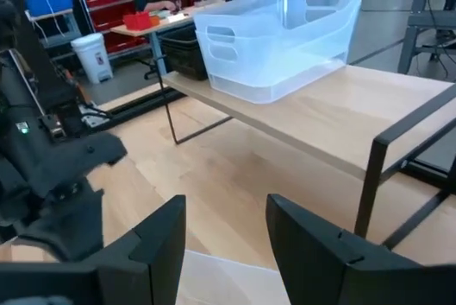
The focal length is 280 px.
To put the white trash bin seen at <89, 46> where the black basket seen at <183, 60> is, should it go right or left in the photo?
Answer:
right
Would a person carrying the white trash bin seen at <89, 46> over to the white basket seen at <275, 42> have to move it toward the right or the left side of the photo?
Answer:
right
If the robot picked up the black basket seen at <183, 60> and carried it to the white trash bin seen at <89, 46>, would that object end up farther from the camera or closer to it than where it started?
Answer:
farther
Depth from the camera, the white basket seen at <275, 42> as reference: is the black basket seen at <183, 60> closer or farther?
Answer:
farther
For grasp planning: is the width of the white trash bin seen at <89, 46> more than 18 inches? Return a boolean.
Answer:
false
